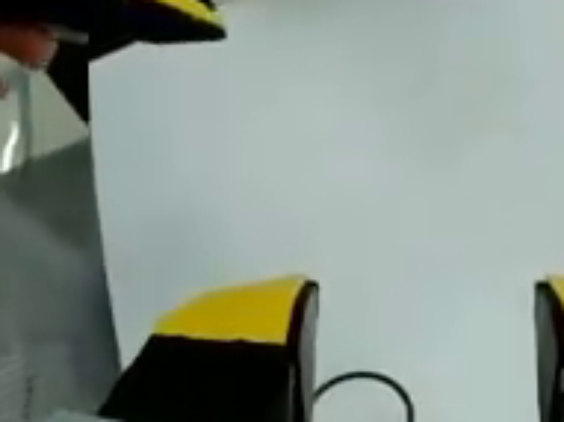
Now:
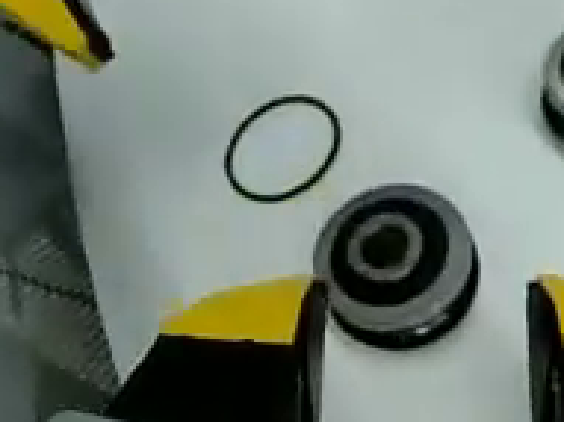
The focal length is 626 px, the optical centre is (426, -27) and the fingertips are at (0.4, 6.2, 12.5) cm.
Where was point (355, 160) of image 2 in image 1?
out of view
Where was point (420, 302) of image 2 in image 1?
out of view
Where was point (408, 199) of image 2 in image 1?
out of view
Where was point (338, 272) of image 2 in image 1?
out of view
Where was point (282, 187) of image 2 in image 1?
out of view
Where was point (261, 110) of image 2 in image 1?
[334, 381]
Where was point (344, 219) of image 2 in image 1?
out of view
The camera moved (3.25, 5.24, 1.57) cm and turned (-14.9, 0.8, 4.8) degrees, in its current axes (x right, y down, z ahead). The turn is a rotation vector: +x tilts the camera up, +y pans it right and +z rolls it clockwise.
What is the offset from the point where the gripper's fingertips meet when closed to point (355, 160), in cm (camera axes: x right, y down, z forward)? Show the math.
Match in image 1: out of view, so can't triangulate
Depth by eye ≈ 19.4 cm
Right of the camera ≈ -2.3 cm
Down from the camera ≈ 6.0 cm
From the fingertips = (right, down, depth) - fingertips = (-2.3, 6.0, 19.4) - (0.4, 6.2, 12.5) = (-2.7, -0.2, 6.9) cm
Between the fingers? no
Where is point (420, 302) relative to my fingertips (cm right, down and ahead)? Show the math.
Match in image 1: out of view, so can't triangulate
Depth by eye ≈ 13.5 cm
Right of the camera ≈ -0.1 cm
Down from the camera ≈ 7.9 cm
From the fingertips = (right, down, depth) - fingertips = (-0.1, 7.9, 13.5) - (0.4, 6.2, 12.5) = (-0.5, 1.7, 1.0) cm
Between the fingers? maybe
